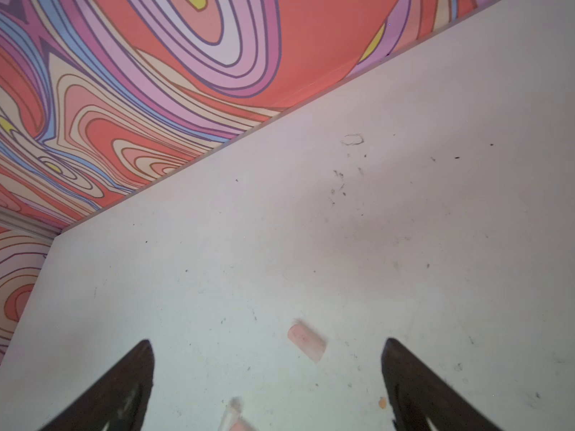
**Question:** Distance of the surface at <21, 333> from the lens? Round it. Answer in a sentence.
**Answer:** The estimated depth of the surface at <21, 333> from the camera is 51 centimeters.

**Question:** Distance of the surface at <474, 101> from the lens? Round it. Answer in a sentence.
**Answer:** The estimated depth of the surface at <474, 101> from the camera is 29 centimeters.

**Question:** Distance of the surface at <404, 153> from the lens? Round it. Answer in a sentence.
**Answer:** The estimated depth of the surface at <404, 153> from the camera is 30 centimeters.

**Question:** Distance of the surface at <73, 149> from the lens? Round it. Answer in a sentence.
**Answer:** The estimated depth of the surface at <73, 149> from the camera is 47 centimeters.

**Question:** Distance of the surface at <499, 204> from the lens? Round it. Answer in a sentence.
**Answer:** The estimated depth of the surface at <499, 204> from the camera is 24 centimeters.

**Question:** Distance of the surface at <33, 305> from the lens? Round it. Answer in a sentence.
**Answer:** The estimated depth of the surface at <33, 305> from the camera is 54 centimeters.

**Question:** What's the distance between the surface at <404, 153> and the surface at <73, 149>? Round it. Answer in a sentence.
**Answer:** From the surface at <404, 153> to the surface at <73, 149> it is 62 centimeters.

**Question:** How far does the surface at <339, 393> lie from the point of view of this shot? Round it. Answer in a sentence.
**Answer:** The camera is separated from the surface at <339, 393> by 22 centimeters.

